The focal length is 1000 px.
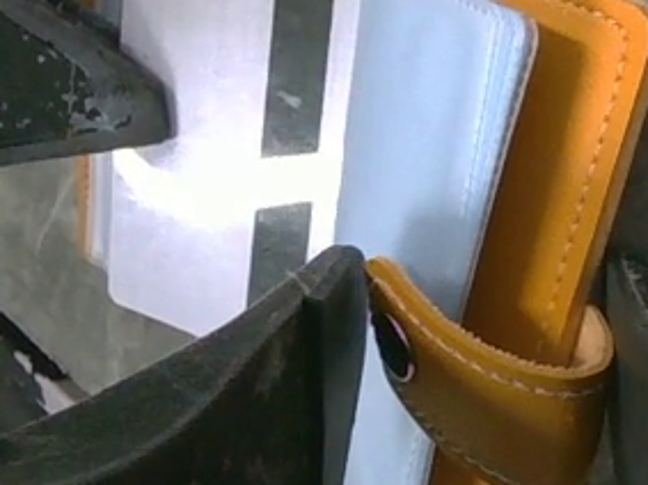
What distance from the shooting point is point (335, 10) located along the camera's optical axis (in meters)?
0.171

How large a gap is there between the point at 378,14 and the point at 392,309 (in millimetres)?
49

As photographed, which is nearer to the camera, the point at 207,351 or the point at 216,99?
the point at 207,351

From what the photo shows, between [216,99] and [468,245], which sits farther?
[216,99]

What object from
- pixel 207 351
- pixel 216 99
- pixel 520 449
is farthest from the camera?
pixel 216 99

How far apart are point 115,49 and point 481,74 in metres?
0.094

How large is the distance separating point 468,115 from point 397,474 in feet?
0.196

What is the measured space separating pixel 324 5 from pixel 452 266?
5.5 cm

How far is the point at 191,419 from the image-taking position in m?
0.089

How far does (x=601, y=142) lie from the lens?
13.0 centimetres

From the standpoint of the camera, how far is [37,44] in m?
0.199

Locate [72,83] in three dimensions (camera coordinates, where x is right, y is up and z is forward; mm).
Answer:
(-47, 31, 201)

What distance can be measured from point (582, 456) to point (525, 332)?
0.019 metres

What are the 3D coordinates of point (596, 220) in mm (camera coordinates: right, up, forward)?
(37, 3, 133)

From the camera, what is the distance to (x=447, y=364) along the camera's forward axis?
0.444ft

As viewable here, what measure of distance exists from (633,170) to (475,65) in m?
0.030

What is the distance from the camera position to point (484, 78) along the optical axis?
0.134 meters

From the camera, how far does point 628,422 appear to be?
0.119 meters

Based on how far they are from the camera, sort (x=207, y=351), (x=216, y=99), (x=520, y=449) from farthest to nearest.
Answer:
(x=216, y=99) → (x=520, y=449) → (x=207, y=351)

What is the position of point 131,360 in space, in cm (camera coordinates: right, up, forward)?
(-4.8, -3.0, 27.7)

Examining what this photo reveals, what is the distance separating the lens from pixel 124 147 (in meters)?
0.218

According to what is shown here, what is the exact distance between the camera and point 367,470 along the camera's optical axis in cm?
17.1
